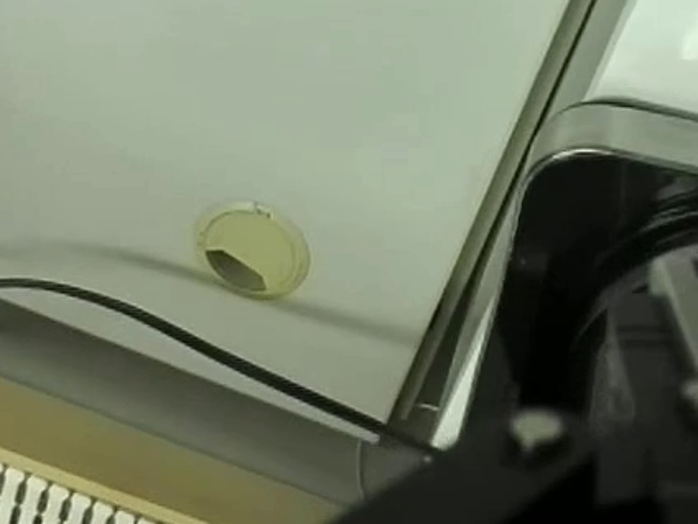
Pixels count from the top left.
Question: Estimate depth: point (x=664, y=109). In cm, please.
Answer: I'd estimate 48.9 centimeters.

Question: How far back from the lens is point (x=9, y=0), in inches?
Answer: Somewhere near 28.1 inches.

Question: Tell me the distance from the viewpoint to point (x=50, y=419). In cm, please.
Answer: Depth: 72.9 centimeters.

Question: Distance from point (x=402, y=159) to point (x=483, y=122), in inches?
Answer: It comes to 2.2 inches.

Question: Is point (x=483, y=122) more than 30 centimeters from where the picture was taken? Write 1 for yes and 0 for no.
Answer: 1

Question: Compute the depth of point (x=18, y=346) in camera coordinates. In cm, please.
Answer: Somewhere near 81.8 centimeters.

